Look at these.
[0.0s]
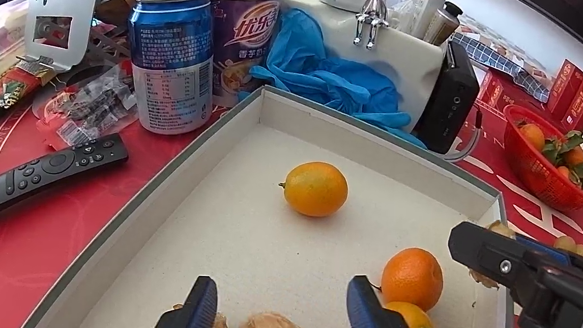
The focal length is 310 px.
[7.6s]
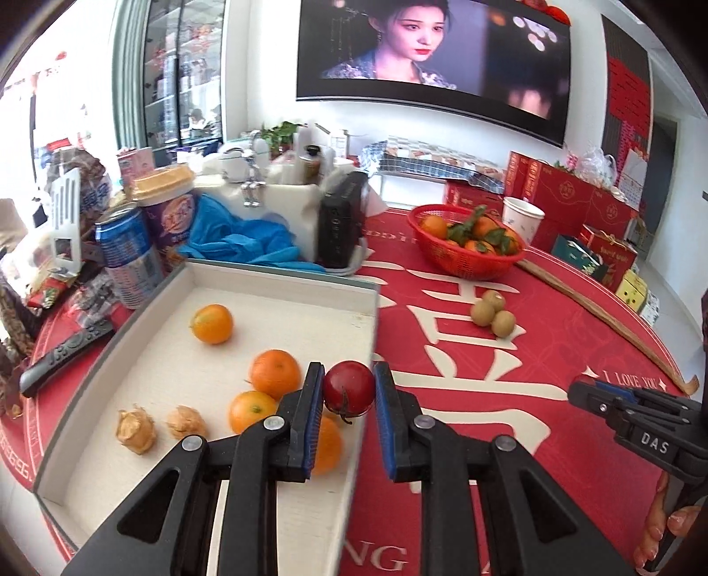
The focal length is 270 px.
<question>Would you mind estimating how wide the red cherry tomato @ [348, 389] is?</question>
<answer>The red cherry tomato @ [348, 389] is roughly 0.024 meters across.</answer>
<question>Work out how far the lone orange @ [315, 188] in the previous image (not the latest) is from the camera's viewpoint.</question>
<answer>The lone orange @ [315, 188] in the previous image (not the latest) appears at a camera distance of 0.175 meters.</answer>
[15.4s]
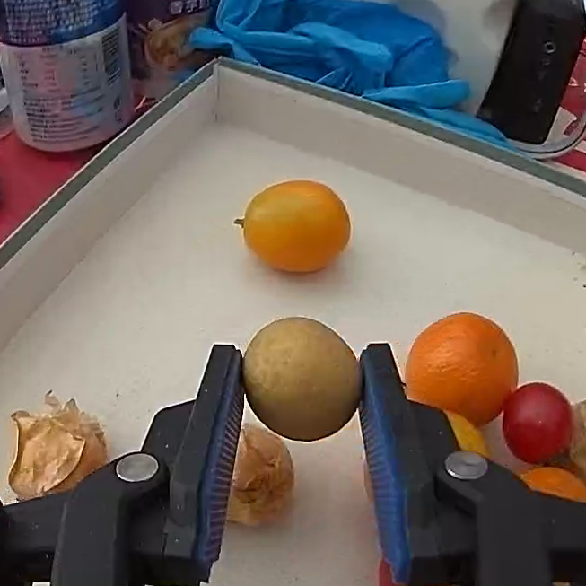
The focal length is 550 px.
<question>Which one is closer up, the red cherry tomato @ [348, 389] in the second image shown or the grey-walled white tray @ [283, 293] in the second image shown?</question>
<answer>Depth-wise, of the red cherry tomato @ [348, 389] in the second image shown and the grey-walled white tray @ [283, 293] in the second image shown, the nearer is the red cherry tomato.</answer>
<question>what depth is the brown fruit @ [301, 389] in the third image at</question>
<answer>From the lens, the brown fruit @ [301, 389] in the third image is about 0.105 meters away.</answer>
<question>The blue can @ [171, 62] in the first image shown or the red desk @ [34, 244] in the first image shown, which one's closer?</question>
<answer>The nearer to the camera, of the red desk @ [34, 244] in the first image shown and the blue can @ [171, 62] in the first image shown, is the red desk.</answer>
